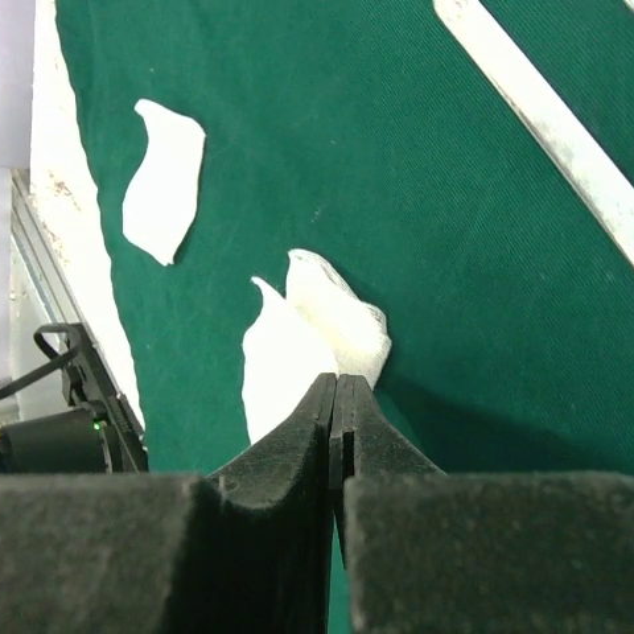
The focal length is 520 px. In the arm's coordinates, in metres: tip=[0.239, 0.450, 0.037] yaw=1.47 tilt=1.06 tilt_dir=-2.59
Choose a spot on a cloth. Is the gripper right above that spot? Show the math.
Cloth: pixel (365, 148)
Spot straight below the gripper: (372, 375)
Gap right in the image ≈ -0.001 m
Gap up in the image ≈ 0.067 m
Image right, in the arm's axes = (cos(yaw), sin(yaw)) = (cos(1.47), sin(1.47)) = (0.101, 0.995)
Image up, in the arm's axes = (-sin(yaw), cos(yaw)) = (-0.995, 0.101)
Move = gap right · image right + gap up · image up = -0.001 · (0.101, 0.995) + 0.067 · (-0.995, 0.101) = (-0.067, 0.006) m
Goal = tip + move = (0.239, 0.450) + (-0.067, 0.006) = (0.172, 0.456) m
Distance to move = √((-0.067)² + 0.006²) = 0.067 m
Lined up (within 0.02 m)? 0.067 ≥ 0.02, so no
